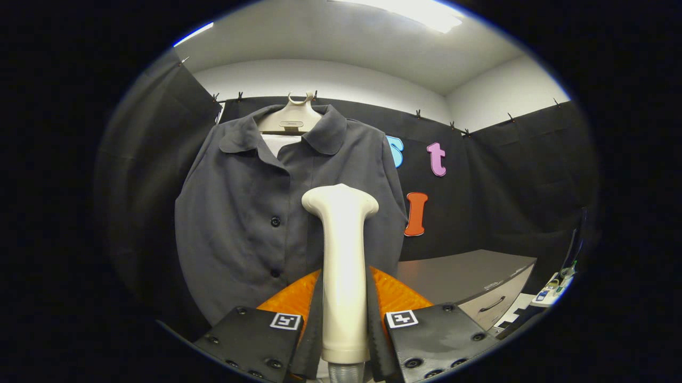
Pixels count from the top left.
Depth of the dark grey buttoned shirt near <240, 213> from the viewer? The camera is 9.9 in from the dark grey buttoned shirt near <240, 213>.
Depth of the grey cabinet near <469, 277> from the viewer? The camera is 13.3 in from the grey cabinet near <469, 277>.
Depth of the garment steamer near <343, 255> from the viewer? The camera is 5.0 in from the garment steamer near <343, 255>.
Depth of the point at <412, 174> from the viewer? The camera is 42.4 in from the point at <412, 174>.
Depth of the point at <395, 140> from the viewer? The camera is 42.3 in from the point at <395, 140>.
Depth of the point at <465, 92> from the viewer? The camera is 58.8 in from the point at <465, 92>.
